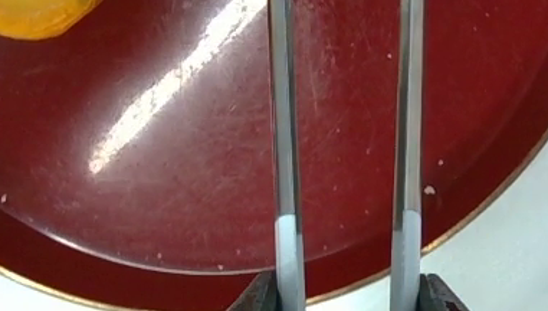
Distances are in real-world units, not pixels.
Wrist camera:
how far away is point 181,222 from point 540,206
About 5.6 inches, straight-line.
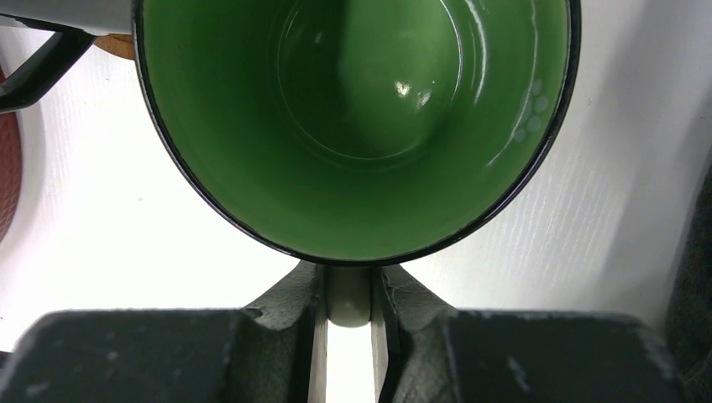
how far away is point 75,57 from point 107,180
About 3.8 inches, straight-line.
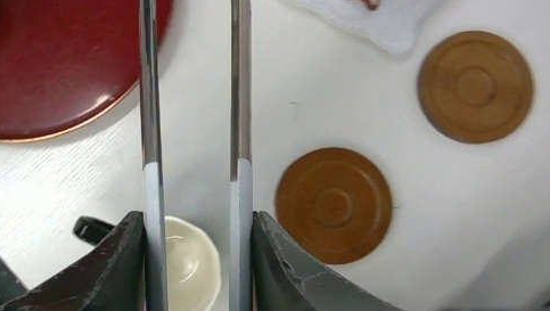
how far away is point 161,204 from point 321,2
About 15.8 inches, straight-line.
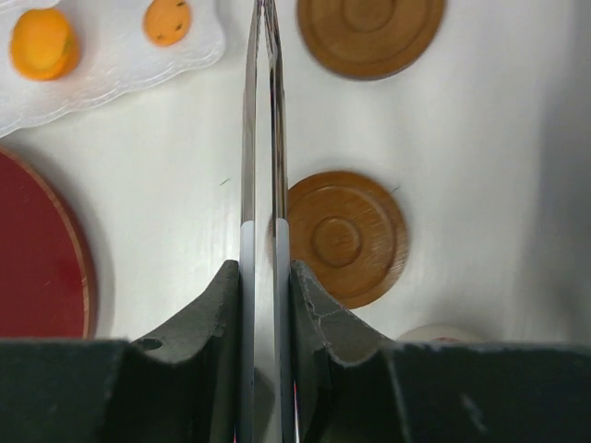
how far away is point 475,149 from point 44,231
About 14.9 inches, straight-line.
